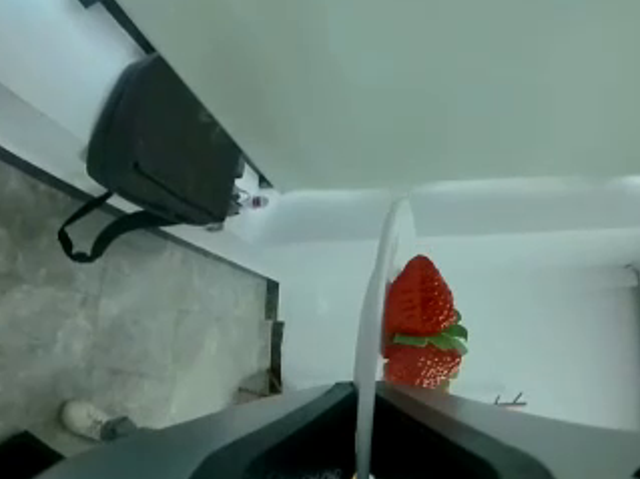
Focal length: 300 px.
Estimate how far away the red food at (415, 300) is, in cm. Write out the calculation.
Real size ≈ 3.2 cm
Edges: (411, 262), (420, 336)
Apparent size = √((420 − 411)² + (336 − 262)²) = 75 px
Depth = focal length × real size ÷ apparent size = 300 × 3.2 ÷ 75 = 12.8 cm
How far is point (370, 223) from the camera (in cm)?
109.7
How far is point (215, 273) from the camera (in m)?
1.463
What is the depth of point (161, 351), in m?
1.043
